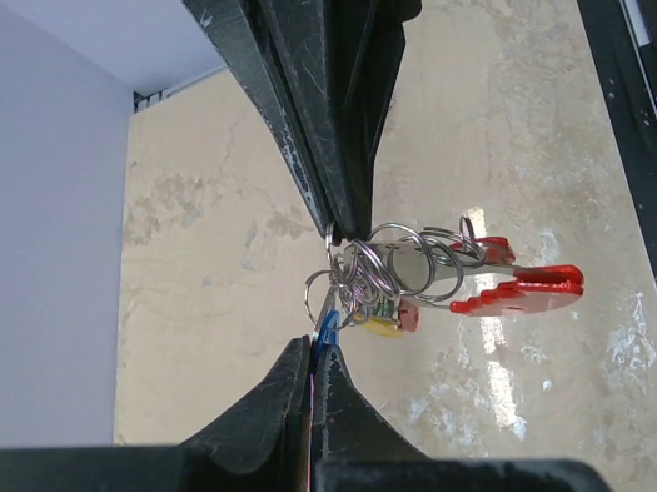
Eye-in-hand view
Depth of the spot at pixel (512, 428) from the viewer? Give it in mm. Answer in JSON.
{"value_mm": 450}
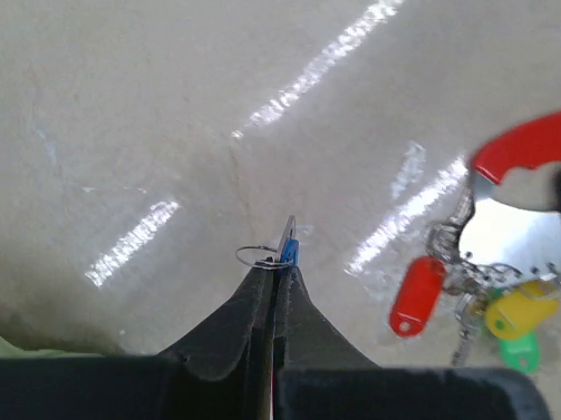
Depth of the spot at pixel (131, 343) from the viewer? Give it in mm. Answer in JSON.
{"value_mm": 240}
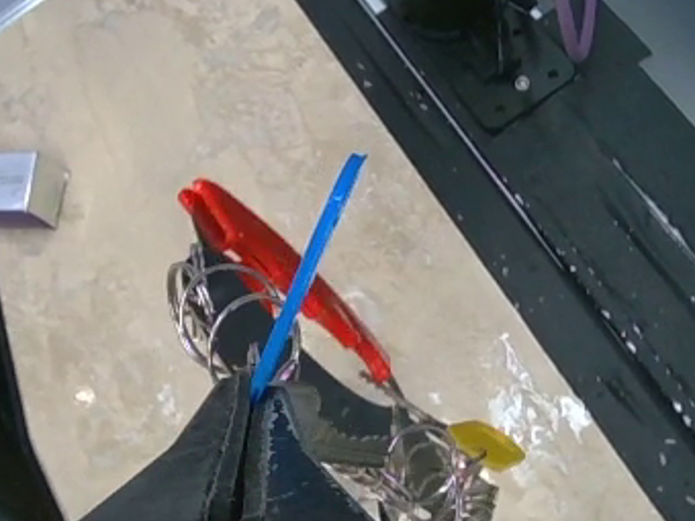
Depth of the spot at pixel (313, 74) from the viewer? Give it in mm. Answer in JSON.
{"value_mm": 586}
